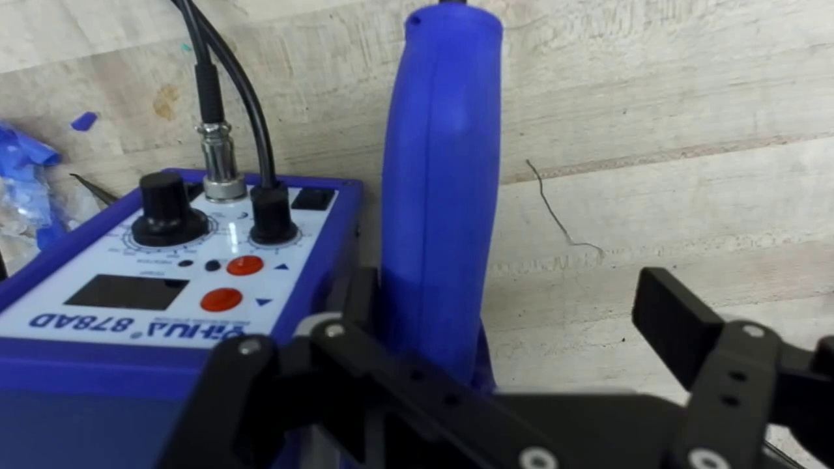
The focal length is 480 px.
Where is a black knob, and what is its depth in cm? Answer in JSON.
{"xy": [163, 212], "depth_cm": 17.3}
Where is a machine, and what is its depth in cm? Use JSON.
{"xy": [169, 365], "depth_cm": 12.1}
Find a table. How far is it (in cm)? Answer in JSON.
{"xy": [690, 208], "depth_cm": 24.1}
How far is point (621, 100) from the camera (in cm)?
21.8
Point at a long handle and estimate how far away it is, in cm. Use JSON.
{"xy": [439, 189], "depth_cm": 14.1}
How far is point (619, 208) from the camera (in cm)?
24.3
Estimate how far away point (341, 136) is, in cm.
23.2
